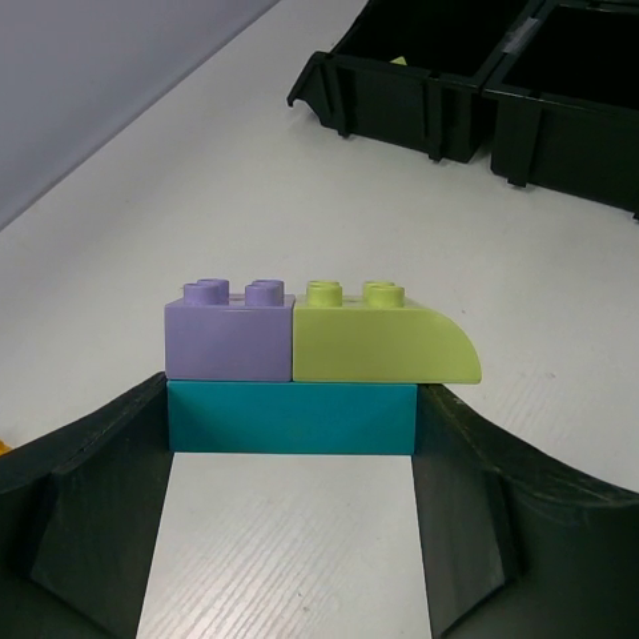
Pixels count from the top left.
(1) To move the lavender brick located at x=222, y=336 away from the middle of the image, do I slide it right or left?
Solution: left
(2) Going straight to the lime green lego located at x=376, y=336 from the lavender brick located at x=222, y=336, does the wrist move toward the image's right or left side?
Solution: right
